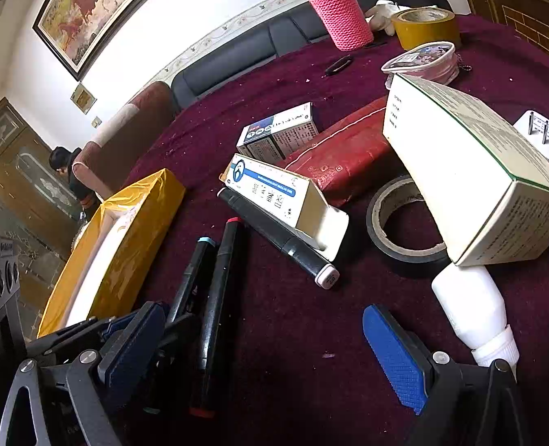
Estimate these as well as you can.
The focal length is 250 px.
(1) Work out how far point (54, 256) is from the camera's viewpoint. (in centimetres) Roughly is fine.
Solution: Close to 212 cm.
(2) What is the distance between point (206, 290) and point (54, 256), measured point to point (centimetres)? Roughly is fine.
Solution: I'd say 323 cm.
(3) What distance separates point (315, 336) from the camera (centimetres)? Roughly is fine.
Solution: Depth: 12 cm.
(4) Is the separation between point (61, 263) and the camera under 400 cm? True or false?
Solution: true
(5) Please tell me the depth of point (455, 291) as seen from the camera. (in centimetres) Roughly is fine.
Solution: Roughly 8 cm from the viewpoint.
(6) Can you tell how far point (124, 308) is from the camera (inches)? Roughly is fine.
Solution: 8 in.
